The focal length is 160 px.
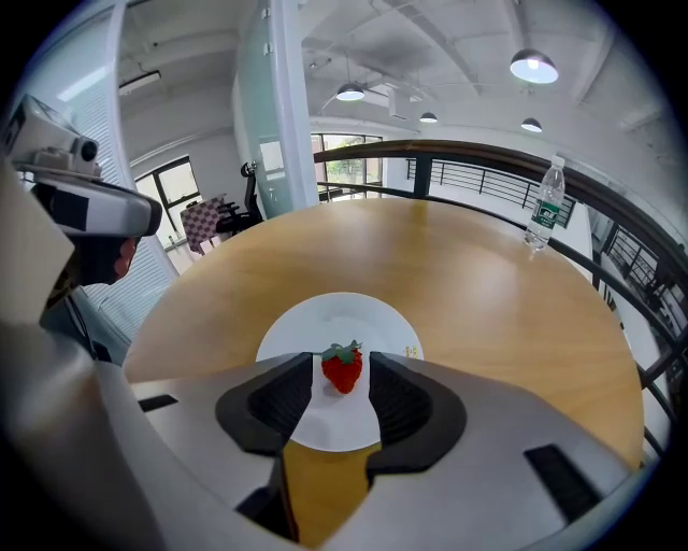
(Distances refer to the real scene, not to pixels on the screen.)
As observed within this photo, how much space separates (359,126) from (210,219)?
4724 millimetres

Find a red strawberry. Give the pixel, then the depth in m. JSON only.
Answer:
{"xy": [342, 369], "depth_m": 0.097}

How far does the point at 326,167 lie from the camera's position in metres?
4.459

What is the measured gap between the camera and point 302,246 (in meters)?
0.328

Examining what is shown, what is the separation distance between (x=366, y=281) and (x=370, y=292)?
22 mm

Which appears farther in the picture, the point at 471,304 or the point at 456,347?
the point at 471,304

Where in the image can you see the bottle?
[544, 210]

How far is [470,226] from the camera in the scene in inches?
14.27

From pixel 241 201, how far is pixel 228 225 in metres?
1.892

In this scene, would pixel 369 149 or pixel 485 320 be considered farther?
pixel 369 149

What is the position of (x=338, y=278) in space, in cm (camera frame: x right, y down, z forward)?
(-0.8, 0.9, 23.9)

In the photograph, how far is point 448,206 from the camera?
510 mm

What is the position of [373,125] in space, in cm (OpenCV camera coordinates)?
(90.9, -449.1, 393.4)

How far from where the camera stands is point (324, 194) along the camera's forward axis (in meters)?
4.667

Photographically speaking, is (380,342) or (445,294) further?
(445,294)

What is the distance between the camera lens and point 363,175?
5094 mm

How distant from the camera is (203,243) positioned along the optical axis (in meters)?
1.991

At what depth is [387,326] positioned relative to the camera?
0.161 meters

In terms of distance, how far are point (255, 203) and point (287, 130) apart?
1.332 meters
